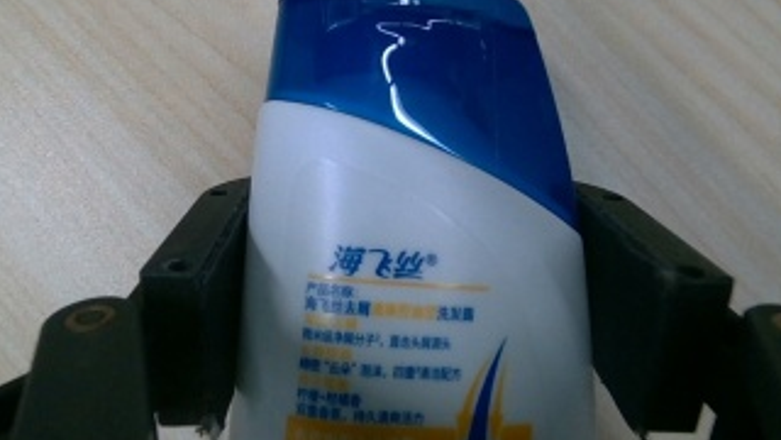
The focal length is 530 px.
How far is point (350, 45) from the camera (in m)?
0.071
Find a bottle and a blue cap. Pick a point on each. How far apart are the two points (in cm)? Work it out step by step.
Bottle: pixel (416, 353), depth ≈ 6.2 cm
Blue cap: pixel (408, 52), depth ≈ 7.0 cm
Gap across the image ≈ 3.7 cm
Depth gap = 7.0 - 6.2 = 0.8 cm
Total distance = √(gap across the image² + depth gap²) = √(3.7² + 0.8²) = 3.8 cm
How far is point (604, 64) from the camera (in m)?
0.113
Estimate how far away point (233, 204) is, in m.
0.080
